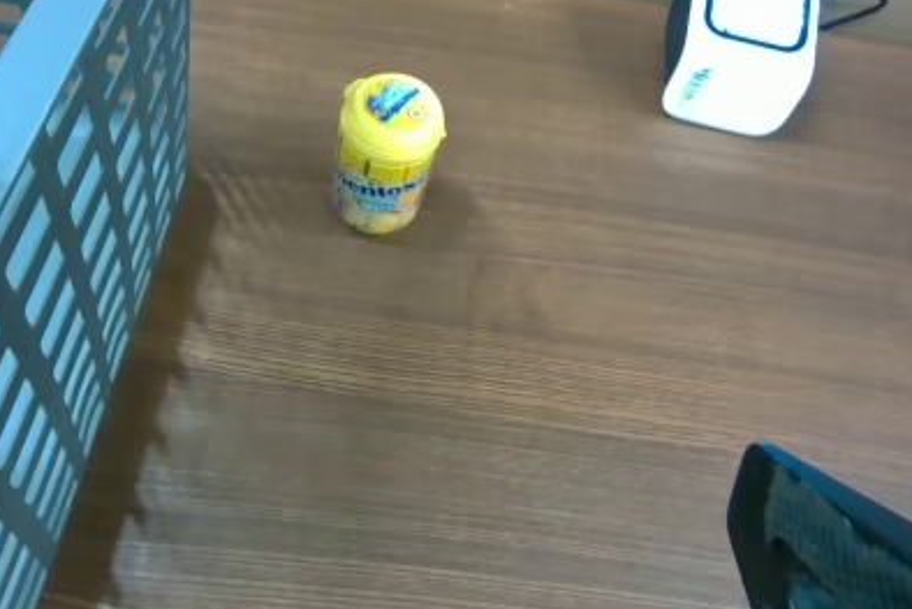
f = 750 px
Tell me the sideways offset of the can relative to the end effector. Right 0.017 m.
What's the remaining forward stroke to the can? 0.307 m.
